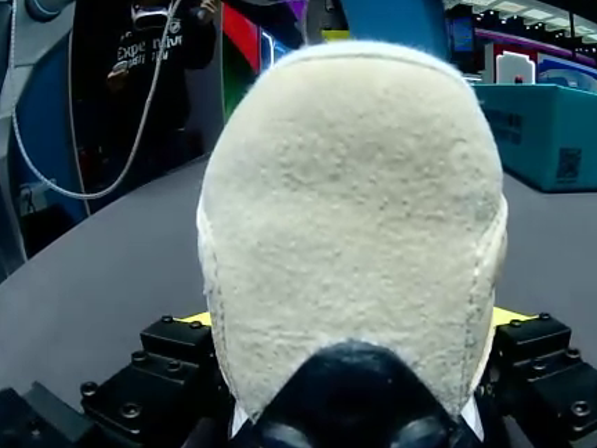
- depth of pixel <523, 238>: 193 millimetres
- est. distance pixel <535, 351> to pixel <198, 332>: 96 millimetres
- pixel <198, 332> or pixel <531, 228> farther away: pixel <531, 228>
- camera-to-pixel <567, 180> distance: 254 millimetres
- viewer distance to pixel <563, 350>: 51 millimetres
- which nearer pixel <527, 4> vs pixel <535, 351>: pixel <535, 351>
